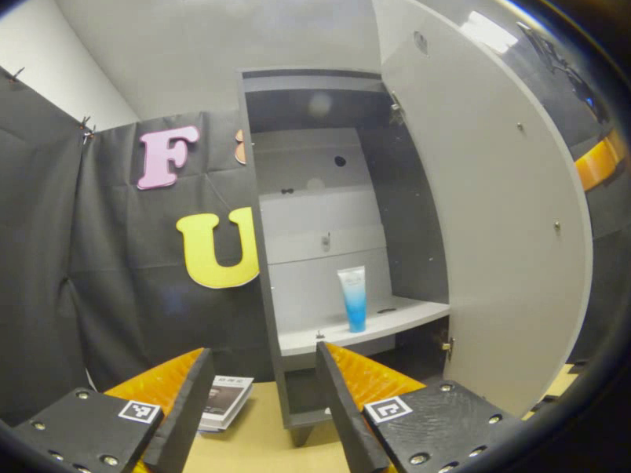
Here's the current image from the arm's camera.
[request] Measure the surface at (228, 250) to the surface at (218, 43), straight line. Give it in centimeters.
[reply] 207.9
[request] If you measured from the camera, how much farther would the surface at (115, 227) be than the surface at (417, 71), in centimeters?
[reply] 39.4
[request] Taking depth into account, what's the distance between the surface at (115, 227) and the surface at (224, 342), in centimeters?
[reply] 70.8
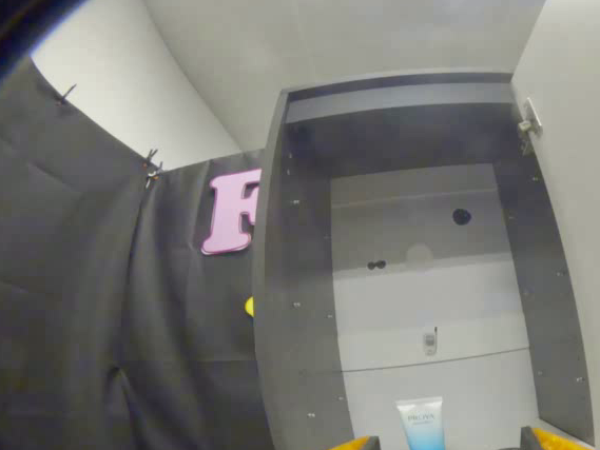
[request] Measure the surface at (335, 398) to the surface at (375, 66), straight line. Give it in centimeters.
[reply] 214.8
[request] Taking depth into account, what's the distance between the surface at (352, 255) and the surface at (577, 358), in centimeters?
[reply] 49.5
